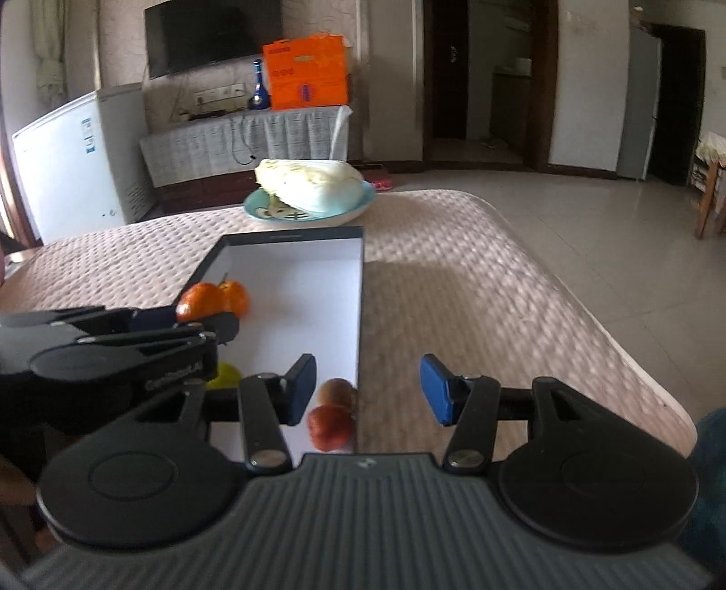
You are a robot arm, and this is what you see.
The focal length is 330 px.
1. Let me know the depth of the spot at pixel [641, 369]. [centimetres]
Roughly 22.7 cm from the viewpoint.
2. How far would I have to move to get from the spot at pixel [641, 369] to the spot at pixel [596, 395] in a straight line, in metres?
approx 0.071 m
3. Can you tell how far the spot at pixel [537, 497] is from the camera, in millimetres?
42 mm or so.
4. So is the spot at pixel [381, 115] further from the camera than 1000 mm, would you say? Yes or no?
yes
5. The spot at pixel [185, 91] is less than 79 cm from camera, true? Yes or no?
no
